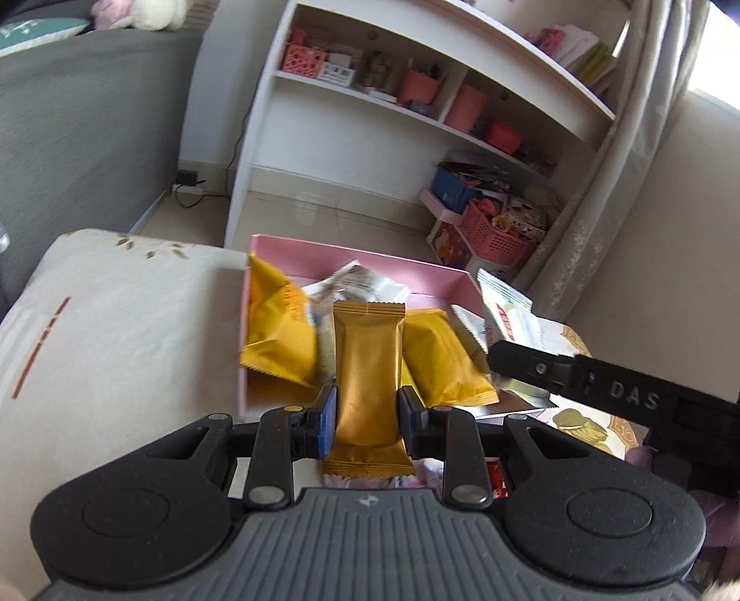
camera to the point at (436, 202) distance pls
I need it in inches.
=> 43.4 in
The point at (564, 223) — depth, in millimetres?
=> 797 mm
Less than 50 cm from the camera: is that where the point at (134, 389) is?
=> Yes
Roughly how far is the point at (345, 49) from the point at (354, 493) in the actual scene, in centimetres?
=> 100.2 cm
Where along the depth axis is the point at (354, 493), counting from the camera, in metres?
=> 0.061 m
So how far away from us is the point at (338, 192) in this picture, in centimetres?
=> 117.6 cm
